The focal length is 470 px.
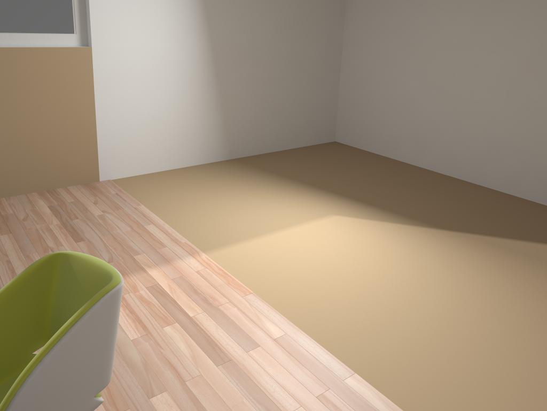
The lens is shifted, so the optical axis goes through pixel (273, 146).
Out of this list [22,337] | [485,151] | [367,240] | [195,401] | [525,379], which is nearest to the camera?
[22,337]

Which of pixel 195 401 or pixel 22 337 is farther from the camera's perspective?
pixel 195 401

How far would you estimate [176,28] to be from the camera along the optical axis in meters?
4.80

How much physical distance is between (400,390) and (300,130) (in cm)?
427

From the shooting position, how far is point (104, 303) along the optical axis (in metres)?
1.40

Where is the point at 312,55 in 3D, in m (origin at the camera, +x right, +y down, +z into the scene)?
(0.50, -1.17, 6.01)

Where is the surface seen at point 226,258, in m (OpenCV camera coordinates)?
(-0.32, 0.77, 3.26)

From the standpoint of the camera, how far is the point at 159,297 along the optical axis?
9.09 ft

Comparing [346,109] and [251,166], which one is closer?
[251,166]

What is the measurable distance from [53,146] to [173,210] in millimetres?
1318

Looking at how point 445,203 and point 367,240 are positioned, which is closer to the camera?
point 367,240

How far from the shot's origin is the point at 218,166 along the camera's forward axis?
17.5 feet

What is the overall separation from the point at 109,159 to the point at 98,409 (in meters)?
3.01

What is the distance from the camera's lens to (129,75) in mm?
4603

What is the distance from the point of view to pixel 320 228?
3.81 meters

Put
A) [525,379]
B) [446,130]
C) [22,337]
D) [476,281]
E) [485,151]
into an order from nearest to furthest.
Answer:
[22,337], [525,379], [476,281], [485,151], [446,130]

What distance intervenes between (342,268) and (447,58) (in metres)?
2.99

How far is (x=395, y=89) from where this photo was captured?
18.8 feet

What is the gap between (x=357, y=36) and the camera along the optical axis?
20.0ft

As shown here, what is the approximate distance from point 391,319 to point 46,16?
3.71 metres

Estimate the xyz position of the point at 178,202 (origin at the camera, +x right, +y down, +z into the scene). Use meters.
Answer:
(-0.85, 0.49, 4.23)

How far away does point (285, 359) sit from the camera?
2.31 meters

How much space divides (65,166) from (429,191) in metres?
3.56
